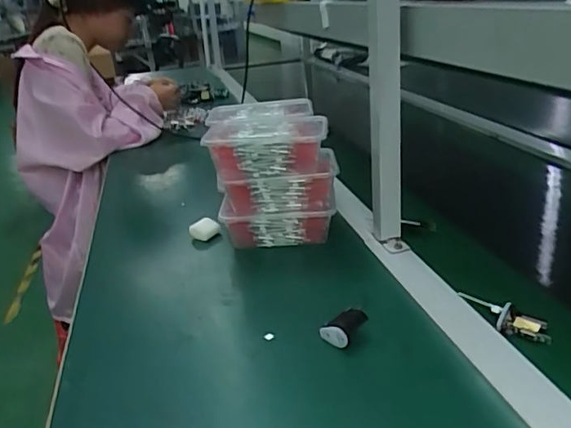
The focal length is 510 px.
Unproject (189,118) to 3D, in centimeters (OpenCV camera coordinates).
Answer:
(-25.2, -24.8, 133.9)

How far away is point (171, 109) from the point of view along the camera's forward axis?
1378 millimetres

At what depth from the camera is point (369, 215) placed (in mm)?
785

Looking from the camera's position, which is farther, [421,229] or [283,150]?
[421,229]

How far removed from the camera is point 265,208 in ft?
2.324

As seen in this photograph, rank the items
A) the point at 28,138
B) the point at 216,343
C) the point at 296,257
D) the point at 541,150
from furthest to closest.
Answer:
the point at 28,138, the point at 541,150, the point at 296,257, the point at 216,343

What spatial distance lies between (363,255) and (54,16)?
0.986 meters

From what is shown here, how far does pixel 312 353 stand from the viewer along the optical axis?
53.8 centimetres

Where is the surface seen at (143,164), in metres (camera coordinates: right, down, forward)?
(-0.330, -0.115, 1.191)

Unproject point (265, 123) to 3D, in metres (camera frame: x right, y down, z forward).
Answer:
(-0.029, -0.131, 0.747)

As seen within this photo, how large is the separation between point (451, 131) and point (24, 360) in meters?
1.721

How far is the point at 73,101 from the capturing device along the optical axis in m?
1.145

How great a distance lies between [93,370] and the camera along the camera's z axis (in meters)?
0.539

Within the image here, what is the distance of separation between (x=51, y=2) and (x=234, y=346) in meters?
1.041

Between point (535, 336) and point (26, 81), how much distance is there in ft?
3.683

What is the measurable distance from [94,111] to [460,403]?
1022mm

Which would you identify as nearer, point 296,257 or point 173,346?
point 173,346

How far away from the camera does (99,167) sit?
4.066 ft

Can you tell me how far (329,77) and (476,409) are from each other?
1.737 metres

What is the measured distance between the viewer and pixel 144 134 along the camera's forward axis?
1.259 metres

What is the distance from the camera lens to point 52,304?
1.500 meters

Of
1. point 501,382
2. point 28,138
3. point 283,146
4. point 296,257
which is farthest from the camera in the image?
point 28,138
